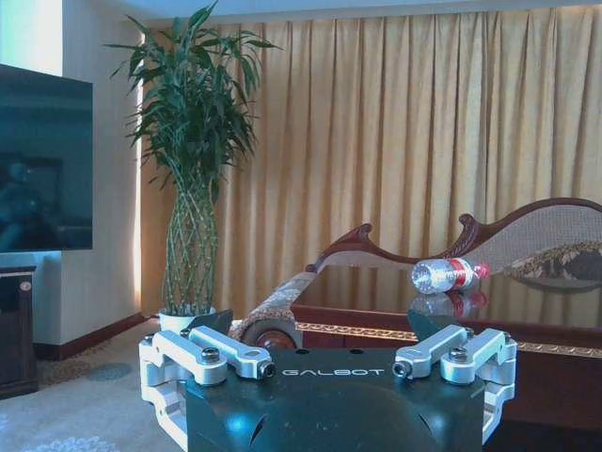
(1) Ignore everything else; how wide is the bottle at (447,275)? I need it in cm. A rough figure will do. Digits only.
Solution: 6
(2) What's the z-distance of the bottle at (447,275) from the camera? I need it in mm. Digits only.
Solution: 699
